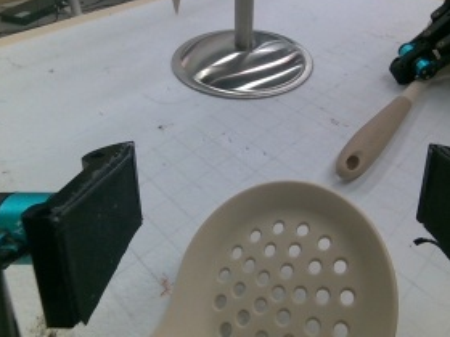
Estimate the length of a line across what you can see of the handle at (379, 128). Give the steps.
Real span ≈ 2.1 cm
Endpoints: (370, 120), (391, 138)
Span in the image = √((391 − 370)² + (138 − 120)²) = 28 px
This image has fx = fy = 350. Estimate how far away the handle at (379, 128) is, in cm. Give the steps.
Distance = focal length × real span ÷ span in the image = 350 × 2.1 ÷ 28 = 26.2 cm
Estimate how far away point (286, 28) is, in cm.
44.2
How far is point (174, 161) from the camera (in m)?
0.26
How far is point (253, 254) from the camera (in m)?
0.18
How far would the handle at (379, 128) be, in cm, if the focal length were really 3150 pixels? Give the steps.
Distance = focal length × real span ÷ span in the image = 3150 × 2.1 ÷ 28 = 236.2 cm
